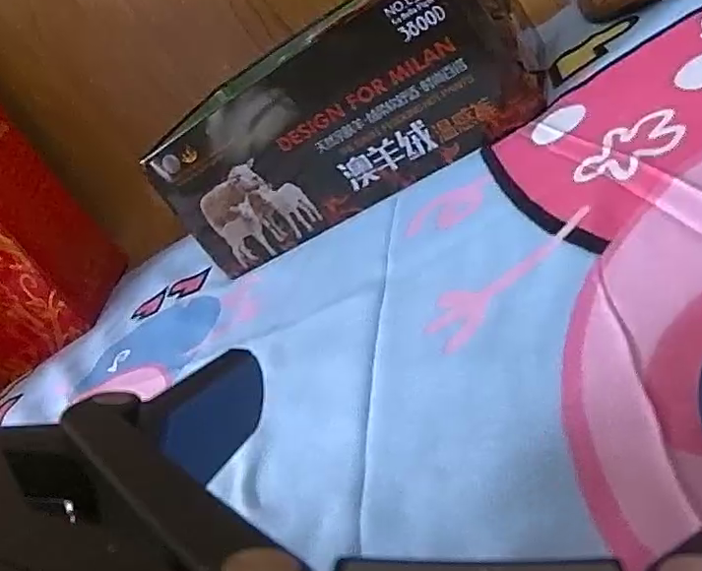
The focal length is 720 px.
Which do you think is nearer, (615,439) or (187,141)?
(615,439)

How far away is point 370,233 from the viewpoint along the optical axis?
12.77 inches

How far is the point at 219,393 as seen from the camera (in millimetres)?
122

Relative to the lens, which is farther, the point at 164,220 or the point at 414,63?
the point at 164,220

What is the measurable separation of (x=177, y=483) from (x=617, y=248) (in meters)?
0.160

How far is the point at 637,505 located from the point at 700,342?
4.4 centimetres

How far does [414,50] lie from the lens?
30.5 cm

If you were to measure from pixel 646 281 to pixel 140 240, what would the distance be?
0.489 m

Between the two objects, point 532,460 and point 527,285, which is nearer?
point 532,460

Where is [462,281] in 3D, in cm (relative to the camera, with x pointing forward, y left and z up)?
(24.7, -3.7, 0.1)

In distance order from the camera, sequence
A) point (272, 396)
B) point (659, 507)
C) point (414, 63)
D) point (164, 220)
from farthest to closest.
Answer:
1. point (164, 220)
2. point (414, 63)
3. point (272, 396)
4. point (659, 507)

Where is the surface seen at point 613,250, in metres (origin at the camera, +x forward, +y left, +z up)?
(0.204, -0.076, 0.009)

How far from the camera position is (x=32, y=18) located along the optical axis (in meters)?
0.512

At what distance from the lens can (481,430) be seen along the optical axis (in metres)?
0.187

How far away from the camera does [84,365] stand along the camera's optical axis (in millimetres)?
448

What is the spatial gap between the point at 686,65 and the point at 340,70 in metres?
0.150

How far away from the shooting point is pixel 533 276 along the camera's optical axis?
0.221 m

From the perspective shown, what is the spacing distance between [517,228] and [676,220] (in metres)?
0.066

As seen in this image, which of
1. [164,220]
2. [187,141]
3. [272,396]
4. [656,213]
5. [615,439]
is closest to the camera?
[615,439]

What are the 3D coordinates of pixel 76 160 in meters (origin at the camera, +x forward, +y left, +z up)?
(0.576, 0.231, 0.096)

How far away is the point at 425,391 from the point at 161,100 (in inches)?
15.86

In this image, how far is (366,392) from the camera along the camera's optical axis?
0.771ft

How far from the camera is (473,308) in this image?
230 millimetres
